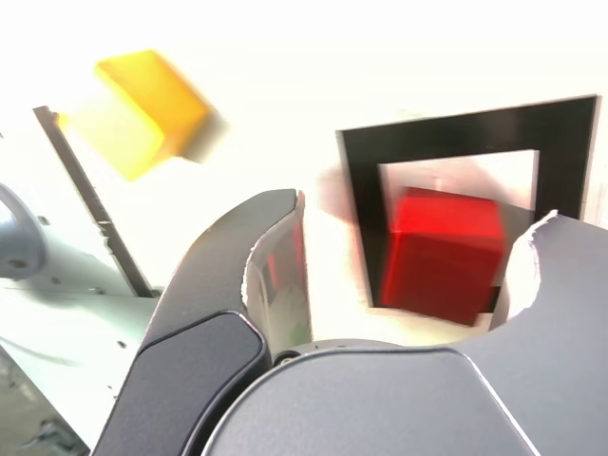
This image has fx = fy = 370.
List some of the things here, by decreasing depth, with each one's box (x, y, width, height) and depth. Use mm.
1. yellow cube: [60, 50, 150, 130]; 153 mm
2. black square frame: [339, 96, 259, 209]; 141 mm
3. red cube: [381, 188, 124, 138]; 138 mm

